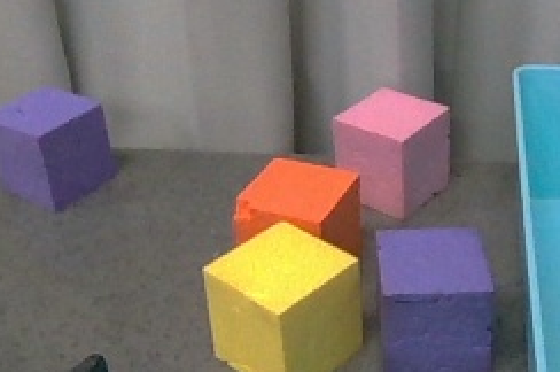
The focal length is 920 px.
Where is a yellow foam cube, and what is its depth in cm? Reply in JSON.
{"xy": [285, 308], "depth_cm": 44.6}
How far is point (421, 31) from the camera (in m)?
0.670
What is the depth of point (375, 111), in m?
0.643
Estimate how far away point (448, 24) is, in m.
0.699
